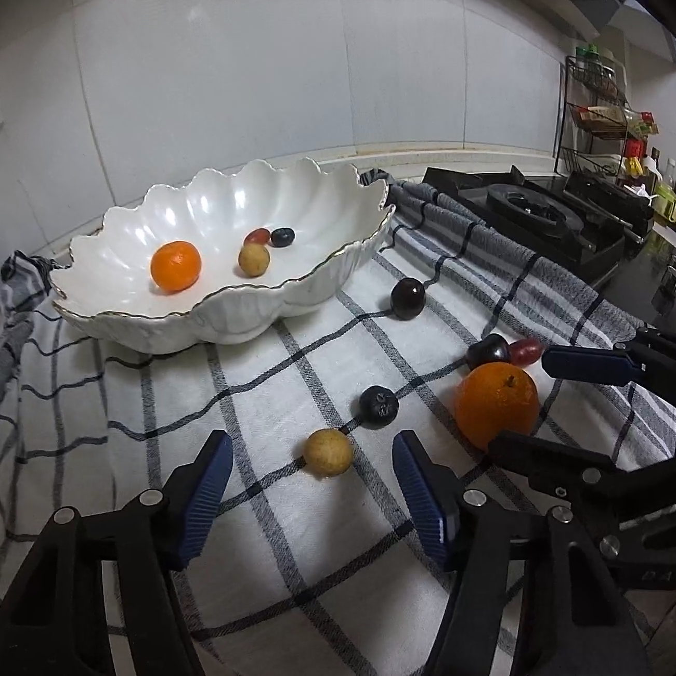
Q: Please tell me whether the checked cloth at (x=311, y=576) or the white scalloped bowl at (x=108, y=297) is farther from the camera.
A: The white scalloped bowl
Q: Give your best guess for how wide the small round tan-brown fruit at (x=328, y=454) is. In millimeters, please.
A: 22mm
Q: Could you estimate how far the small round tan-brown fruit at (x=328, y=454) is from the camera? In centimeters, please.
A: 13.7cm
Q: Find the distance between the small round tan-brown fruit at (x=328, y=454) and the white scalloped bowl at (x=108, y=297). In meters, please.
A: 0.215m
